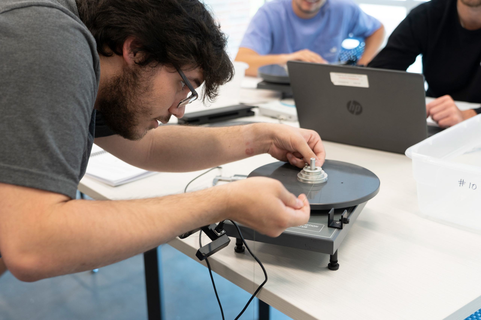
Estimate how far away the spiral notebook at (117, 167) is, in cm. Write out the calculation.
Edge pixels: (92, 144), (156, 173)
Physical size ≈ 20.3 cm
Size in the image = √((156 - 92)² + (173 - 144)²) = 70 px
Focal length ≈ 400 px
Distance = focal length × physical size / size in the image = 400 × 20.3 / 70 = 116.0 cm
